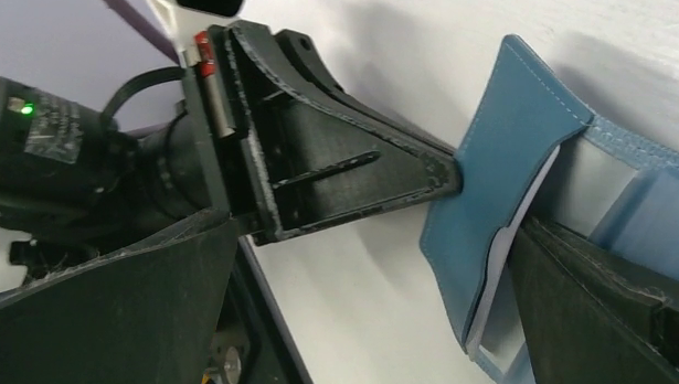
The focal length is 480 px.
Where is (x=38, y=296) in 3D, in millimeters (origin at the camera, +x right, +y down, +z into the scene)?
(-48, 16, 80)

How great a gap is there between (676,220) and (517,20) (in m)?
0.110

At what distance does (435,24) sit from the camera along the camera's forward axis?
0.233 m

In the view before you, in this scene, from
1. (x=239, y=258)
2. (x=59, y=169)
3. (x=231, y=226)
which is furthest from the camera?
(x=239, y=258)

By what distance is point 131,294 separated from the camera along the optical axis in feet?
0.304

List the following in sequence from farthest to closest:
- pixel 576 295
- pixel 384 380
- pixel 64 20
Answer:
pixel 64 20 → pixel 384 380 → pixel 576 295

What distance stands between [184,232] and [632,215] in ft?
0.384

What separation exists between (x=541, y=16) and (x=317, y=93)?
0.098 m

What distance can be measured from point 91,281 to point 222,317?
362 millimetres

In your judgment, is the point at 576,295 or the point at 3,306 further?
the point at 576,295

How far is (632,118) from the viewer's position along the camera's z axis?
14.7 centimetres

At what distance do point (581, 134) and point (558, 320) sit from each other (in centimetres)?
5.7

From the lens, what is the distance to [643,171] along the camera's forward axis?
0.392 ft

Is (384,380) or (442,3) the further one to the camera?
(384,380)

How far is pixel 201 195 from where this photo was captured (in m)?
0.243

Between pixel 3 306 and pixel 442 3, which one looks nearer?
pixel 3 306

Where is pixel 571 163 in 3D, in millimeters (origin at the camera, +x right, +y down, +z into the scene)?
(69, -8, 136)

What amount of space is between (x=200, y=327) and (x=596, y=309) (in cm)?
9.4

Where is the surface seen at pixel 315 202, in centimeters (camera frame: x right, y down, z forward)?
(-1.0, 0.4, 21.1)

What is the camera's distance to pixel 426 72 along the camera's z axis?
0.236 meters

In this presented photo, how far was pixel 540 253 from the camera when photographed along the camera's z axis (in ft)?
0.383

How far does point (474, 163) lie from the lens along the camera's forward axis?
0.173 metres

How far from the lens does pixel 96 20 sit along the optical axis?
0.563 m
